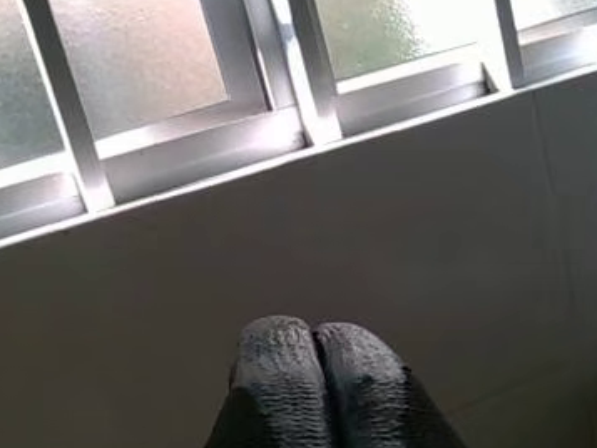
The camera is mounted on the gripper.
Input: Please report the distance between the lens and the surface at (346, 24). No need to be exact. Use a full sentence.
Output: The surface at (346, 24) lies at roughly 61 centimetres from the camera.
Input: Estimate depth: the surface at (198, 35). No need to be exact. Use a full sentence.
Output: Along the camera's viewing axis, the surface at (198, 35) is 57 centimetres out.
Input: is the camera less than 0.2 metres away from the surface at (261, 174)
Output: No.
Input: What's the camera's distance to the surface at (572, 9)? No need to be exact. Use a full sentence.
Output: The distance from the camera to the surface at (572, 9) is 71 centimetres.
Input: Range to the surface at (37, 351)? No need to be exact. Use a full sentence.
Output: The surface at (37, 351) has a depth from the camera of 43 centimetres.
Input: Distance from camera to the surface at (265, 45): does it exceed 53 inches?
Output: No.
